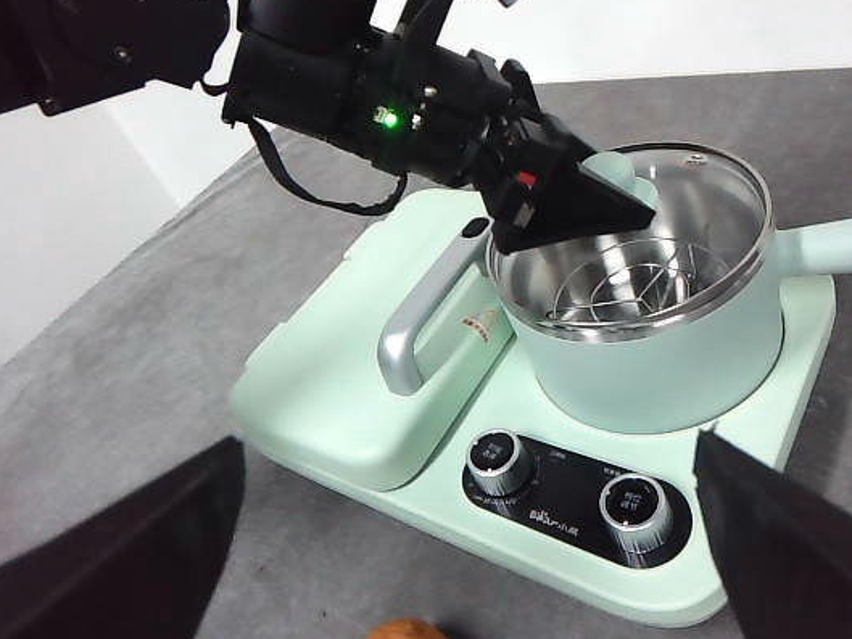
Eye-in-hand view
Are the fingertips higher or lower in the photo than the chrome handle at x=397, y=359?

lower

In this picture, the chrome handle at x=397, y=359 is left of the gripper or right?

left

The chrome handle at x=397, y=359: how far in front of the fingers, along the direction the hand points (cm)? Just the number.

28.7

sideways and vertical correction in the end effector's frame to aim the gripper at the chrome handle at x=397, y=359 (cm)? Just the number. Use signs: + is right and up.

(-4.4, -12.9)

